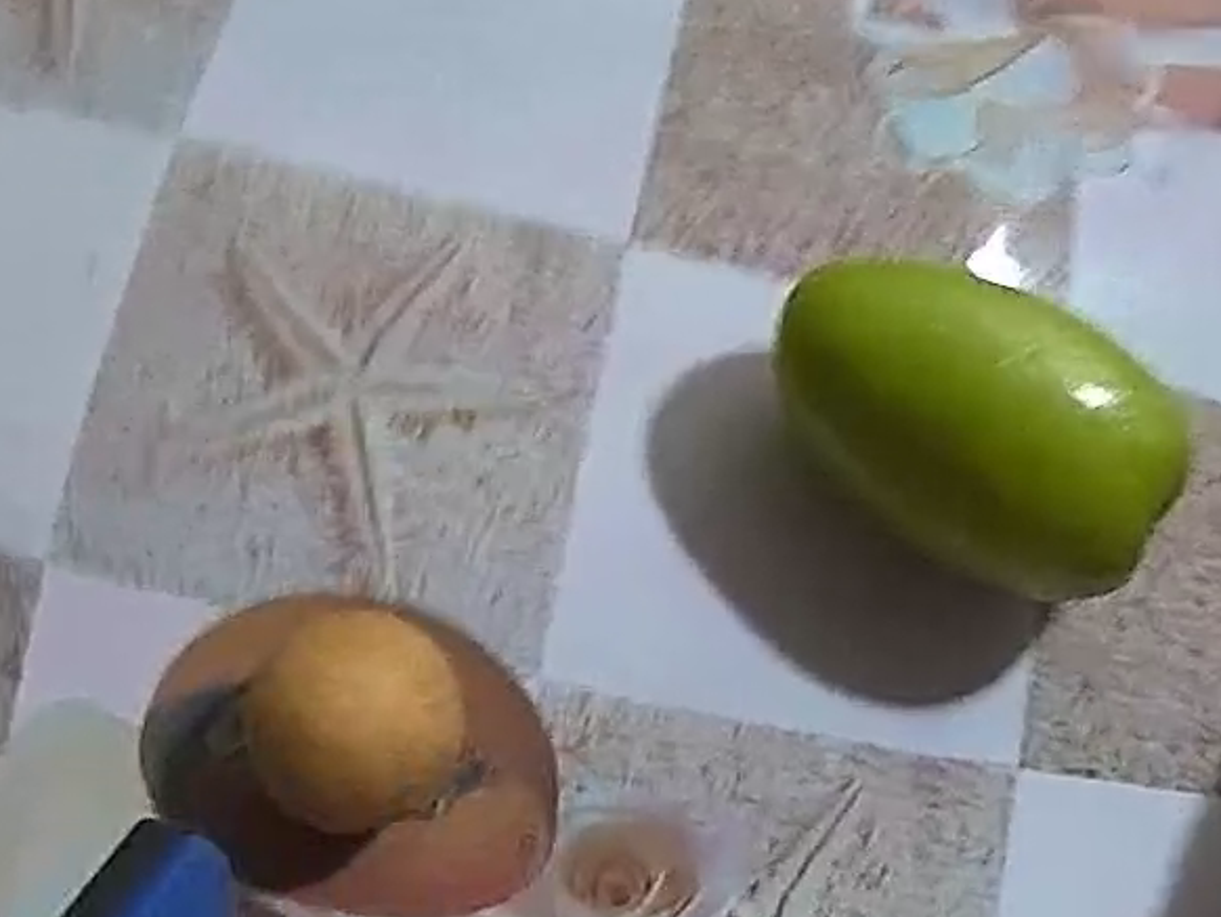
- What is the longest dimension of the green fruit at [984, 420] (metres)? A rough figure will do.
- close to 0.05 m
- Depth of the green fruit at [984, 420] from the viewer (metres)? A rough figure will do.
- About 0.15 m from the camera.
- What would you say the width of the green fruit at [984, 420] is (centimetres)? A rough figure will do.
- Something like 3 cm.
